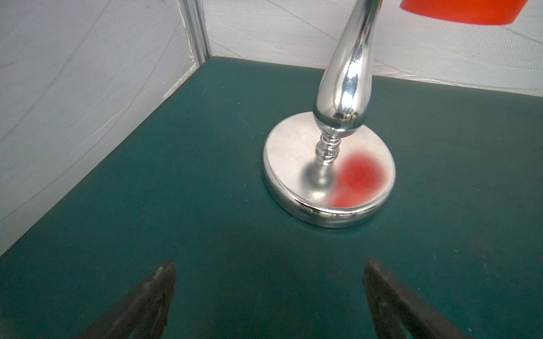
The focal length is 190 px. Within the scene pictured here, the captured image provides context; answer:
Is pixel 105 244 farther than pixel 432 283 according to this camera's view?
Yes

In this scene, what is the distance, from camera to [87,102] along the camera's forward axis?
0.804ft

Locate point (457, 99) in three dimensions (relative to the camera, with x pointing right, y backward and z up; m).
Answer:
(0.310, -0.311, 0.098)

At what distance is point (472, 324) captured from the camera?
0.137 metres

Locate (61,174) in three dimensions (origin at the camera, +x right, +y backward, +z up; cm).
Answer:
(-24.9, -22.9, -1.3)

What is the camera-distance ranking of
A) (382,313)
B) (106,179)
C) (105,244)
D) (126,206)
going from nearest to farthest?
(382,313), (105,244), (126,206), (106,179)

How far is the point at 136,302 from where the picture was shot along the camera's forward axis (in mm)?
69

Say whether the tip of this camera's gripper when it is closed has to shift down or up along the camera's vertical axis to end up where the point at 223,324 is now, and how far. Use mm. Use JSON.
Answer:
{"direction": "down", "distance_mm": 59}

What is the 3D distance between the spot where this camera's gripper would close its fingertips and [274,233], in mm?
84

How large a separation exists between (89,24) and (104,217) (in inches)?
8.75

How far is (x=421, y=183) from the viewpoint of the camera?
0.212 metres

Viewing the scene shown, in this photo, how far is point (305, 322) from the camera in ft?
0.454

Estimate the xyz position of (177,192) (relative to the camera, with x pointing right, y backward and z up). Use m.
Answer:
(-0.099, -0.207, -0.030)

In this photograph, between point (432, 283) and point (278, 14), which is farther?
point (278, 14)

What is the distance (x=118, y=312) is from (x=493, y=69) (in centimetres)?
51.3

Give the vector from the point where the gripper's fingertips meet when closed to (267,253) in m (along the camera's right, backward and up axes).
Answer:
(-0.001, -0.072, -0.024)

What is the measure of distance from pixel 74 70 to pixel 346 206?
33.7 cm

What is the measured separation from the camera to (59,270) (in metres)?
0.161

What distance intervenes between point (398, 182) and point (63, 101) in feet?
1.294

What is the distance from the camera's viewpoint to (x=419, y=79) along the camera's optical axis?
339 millimetres

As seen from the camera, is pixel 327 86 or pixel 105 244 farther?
pixel 105 244

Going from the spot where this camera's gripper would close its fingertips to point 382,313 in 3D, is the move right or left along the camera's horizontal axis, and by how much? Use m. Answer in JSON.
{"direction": "right", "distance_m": 0.049}

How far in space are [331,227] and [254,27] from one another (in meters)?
0.364

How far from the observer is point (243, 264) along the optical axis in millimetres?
163

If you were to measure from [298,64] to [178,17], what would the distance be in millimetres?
243

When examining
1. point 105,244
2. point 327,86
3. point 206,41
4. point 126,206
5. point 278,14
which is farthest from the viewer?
point 206,41

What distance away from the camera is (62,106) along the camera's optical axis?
0.221 m
